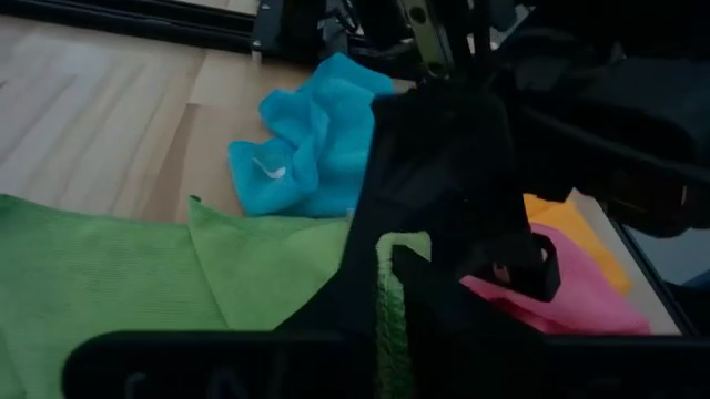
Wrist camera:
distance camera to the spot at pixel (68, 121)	13.0 in
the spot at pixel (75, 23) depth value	16.7 in
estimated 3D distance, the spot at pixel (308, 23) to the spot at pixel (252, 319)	14.7 in
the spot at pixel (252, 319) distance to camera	8.7 in
